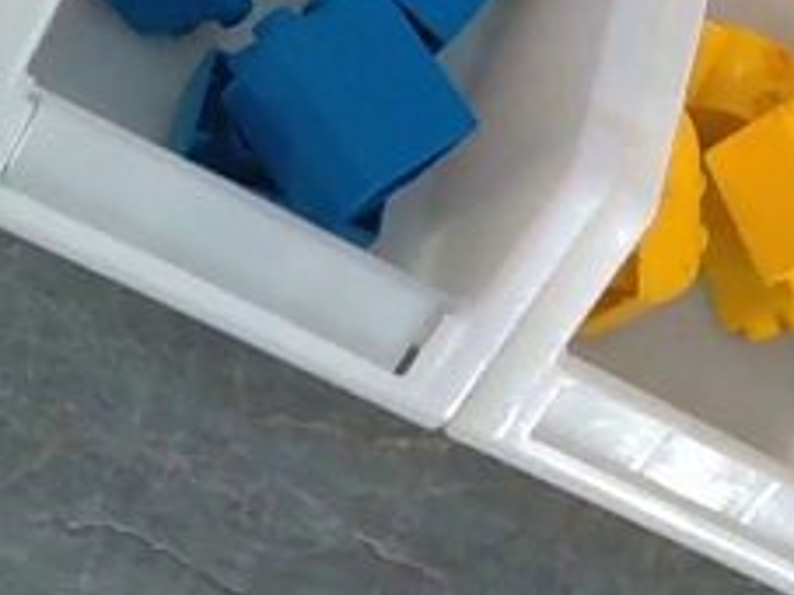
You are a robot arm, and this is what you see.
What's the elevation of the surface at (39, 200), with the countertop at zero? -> 3 cm.
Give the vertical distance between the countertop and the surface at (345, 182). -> 5 cm.
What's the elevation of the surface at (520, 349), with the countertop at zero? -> 5 cm.
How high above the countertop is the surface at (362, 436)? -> 0 cm.
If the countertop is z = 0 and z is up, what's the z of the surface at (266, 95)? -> 4 cm.
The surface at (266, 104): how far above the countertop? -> 4 cm.
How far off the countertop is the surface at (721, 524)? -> 4 cm.
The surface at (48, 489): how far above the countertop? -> 0 cm.
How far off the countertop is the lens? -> 29 cm.
